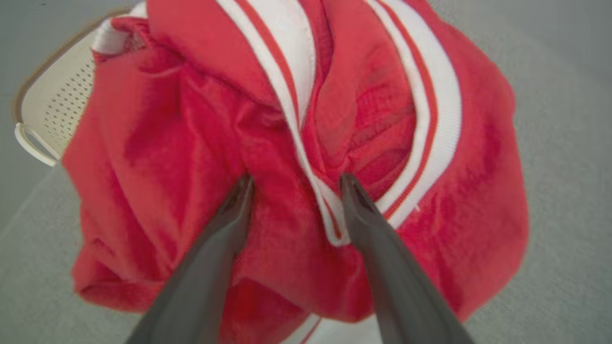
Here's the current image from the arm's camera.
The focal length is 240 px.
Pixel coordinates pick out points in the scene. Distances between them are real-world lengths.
Length of the straight line joining pixel (551, 251) and pixel (68, 328)? A rough figure will do.

33 centimeters.

Could you check which is nearer to the camera, pixel (182, 283) or pixel (529, 162)?

Pixel (182, 283).

Assess if pixel (559, 112) is at a larger distance from the camera than pixel (68, 328).

Yes.

Work out how far pixel (537, 213) is from the camera's viewpoint. A rough figure will do.

16 centimeters.

